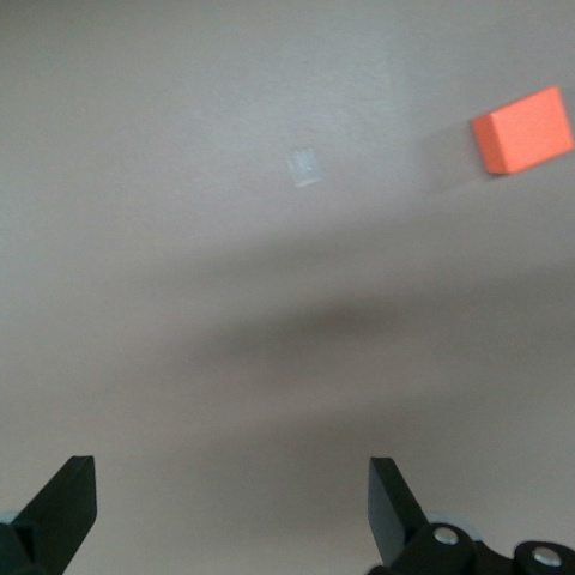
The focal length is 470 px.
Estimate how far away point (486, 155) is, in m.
0.387
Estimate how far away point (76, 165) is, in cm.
43.9
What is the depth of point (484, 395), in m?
0.451
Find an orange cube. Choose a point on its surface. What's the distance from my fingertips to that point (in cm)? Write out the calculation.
Where the fingertips would meet: pixel (233, 468), depth ≈ 16.4 cm
Orange cube: pixel (520, 134), depth ≈ 35.1 cm
Forward = object depth − fingertip depth = 35.1 − 16.4 = 18.7 cm
Right of the fingertips ≈ 20.7 cm
Down from the fingertips ≈ -18.3 cm
Distance = √(forward² + right² + down²) = √(18.7² + 20.7² + (-18.3)²) = 33.4 cm
